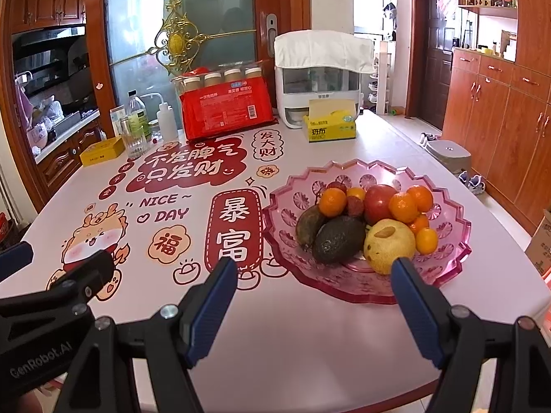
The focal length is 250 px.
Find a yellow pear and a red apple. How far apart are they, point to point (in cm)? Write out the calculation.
Yellow pear: at (389, 245), depth ≈ 28.2 cm
Red apple: at (379, 203), depth ≈ 35.1 cm
Difference across the image ≈ 4.7 cm
Depth difference = 35.1 - 28.2 = 6.9 cm
Straight-line distance = √(difference across the image² + depth difference²) = √(4.7² + 6.9²) = 8.3 cm
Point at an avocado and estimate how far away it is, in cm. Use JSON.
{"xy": [338, 238], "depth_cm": 30.8}
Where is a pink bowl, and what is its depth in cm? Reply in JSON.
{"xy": [445, 264], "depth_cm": 26.0}
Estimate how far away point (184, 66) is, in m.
0.739
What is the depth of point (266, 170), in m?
0.555
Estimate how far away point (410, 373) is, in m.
0.204
